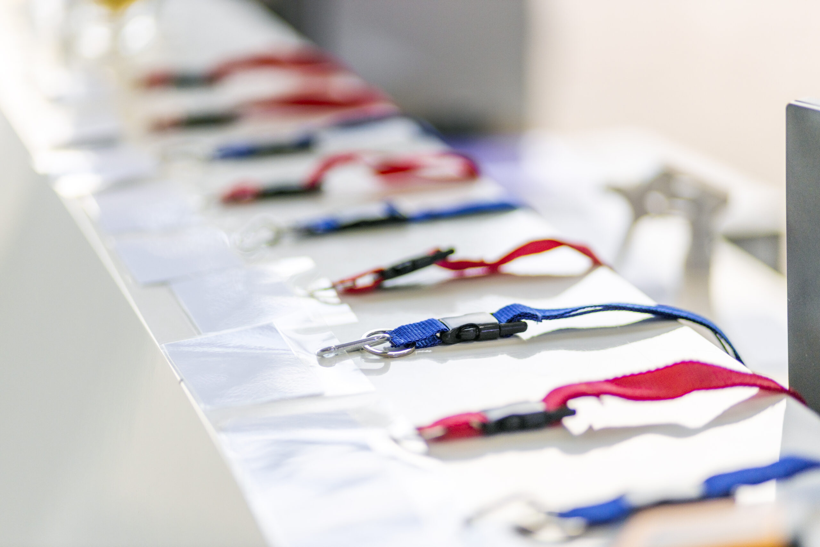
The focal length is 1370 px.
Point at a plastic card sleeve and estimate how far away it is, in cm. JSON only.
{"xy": [249, 298], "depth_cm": 76.1}
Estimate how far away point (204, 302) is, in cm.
75.5
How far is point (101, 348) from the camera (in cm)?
72.0
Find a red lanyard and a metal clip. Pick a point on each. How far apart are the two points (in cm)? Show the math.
Red lanyard: at (615, 387), depth: about 63.2 cm
Metal clip: at (367, 346), depth: about 68.6 cm
Offset across the image: about 11.7 cm
Depth offset = 68.6 - 63.2 = 5.4 cm
Total distance = sqrt(offset across the image^2 + depth offset^2) = sqrt(11.7^2 + 5.4^2) = 12.9 cm
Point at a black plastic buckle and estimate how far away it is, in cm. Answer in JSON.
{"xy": [521, 417], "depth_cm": 61.5}
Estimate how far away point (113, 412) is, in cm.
67.4
